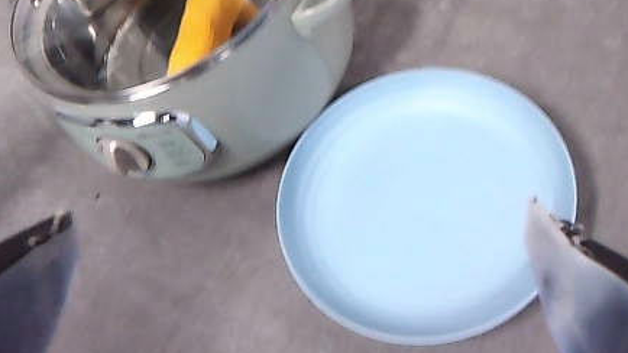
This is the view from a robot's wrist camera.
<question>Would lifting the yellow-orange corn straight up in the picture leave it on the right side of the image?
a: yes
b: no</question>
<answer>b</answer>
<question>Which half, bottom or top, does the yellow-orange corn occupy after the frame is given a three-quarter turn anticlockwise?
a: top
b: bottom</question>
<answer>a</answer>
